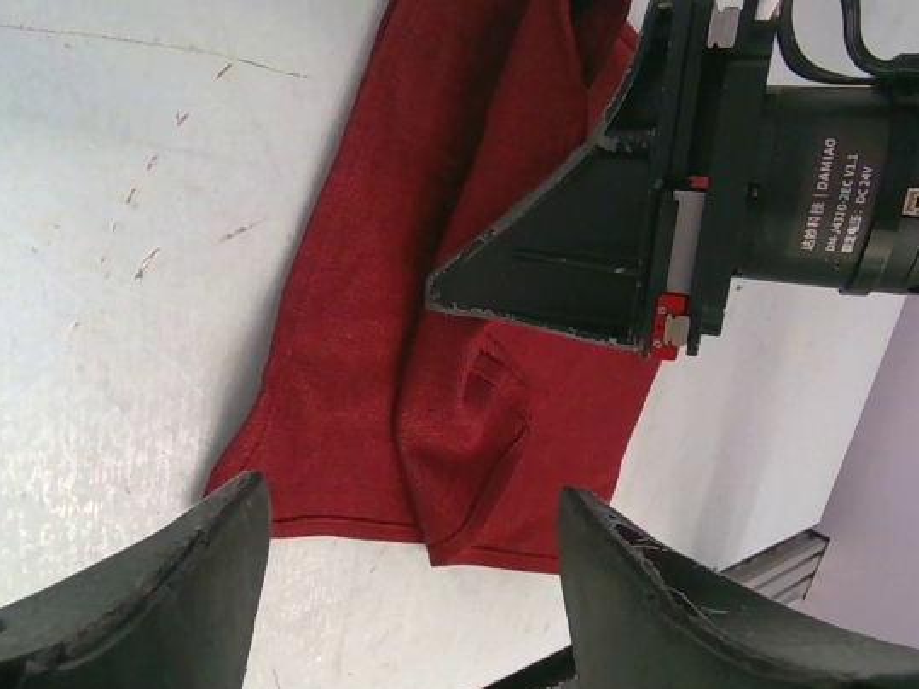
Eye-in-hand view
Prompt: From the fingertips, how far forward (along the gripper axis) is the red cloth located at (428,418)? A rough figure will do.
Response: 0.11 m

